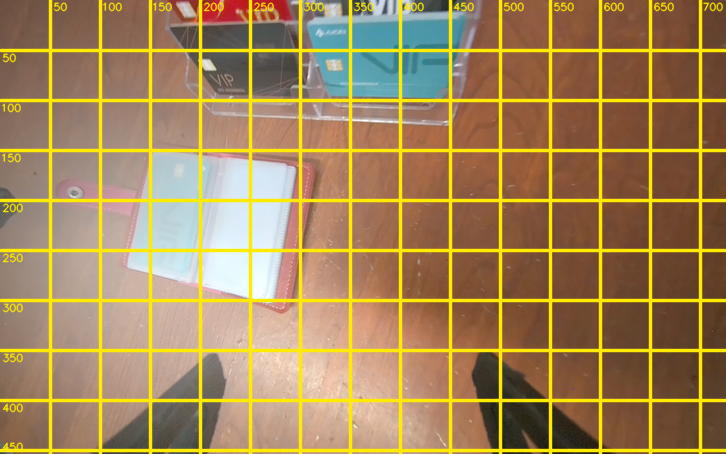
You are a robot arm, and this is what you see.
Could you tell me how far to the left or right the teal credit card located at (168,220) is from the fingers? left 0.142m
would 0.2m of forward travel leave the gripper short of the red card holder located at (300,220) nope
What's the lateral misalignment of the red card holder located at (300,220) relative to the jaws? left 0.033m
